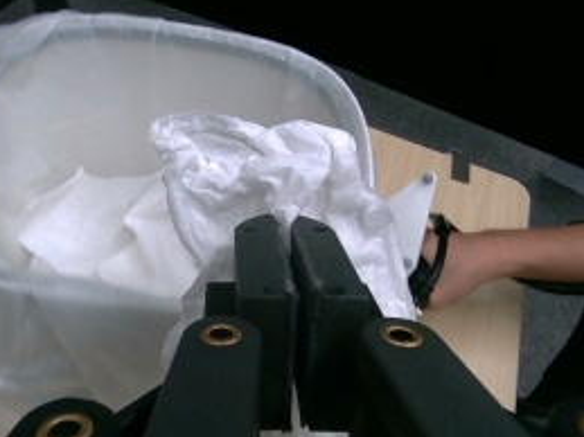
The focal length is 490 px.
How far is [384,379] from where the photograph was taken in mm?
64

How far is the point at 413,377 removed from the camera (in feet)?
0.208

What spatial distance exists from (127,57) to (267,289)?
24.4 centimetres

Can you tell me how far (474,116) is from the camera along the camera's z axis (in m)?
1.481

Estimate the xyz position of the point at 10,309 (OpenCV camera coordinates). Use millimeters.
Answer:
(-99, 32, 161)

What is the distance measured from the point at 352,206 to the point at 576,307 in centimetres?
144.3

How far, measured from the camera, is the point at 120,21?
27.1cm

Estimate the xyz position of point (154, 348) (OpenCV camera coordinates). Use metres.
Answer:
(-0.049, 0.046, 0.170)

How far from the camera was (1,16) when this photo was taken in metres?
1.732

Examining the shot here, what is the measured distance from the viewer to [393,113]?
5.433 ft

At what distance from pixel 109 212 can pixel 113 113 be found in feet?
0.205

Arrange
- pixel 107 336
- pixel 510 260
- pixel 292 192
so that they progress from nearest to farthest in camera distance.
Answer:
pixel 292 192 < pixel 107 336 < pixel 510 260

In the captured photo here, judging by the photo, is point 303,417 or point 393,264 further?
point 393,264

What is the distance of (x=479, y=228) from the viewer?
0.557 meters

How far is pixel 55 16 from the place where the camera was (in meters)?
0.260

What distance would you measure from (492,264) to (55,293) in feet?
1.158

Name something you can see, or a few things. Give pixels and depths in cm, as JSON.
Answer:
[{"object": "wad", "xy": [267, 179], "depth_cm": 12.6}]

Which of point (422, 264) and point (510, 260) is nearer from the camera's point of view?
point (422, 264)
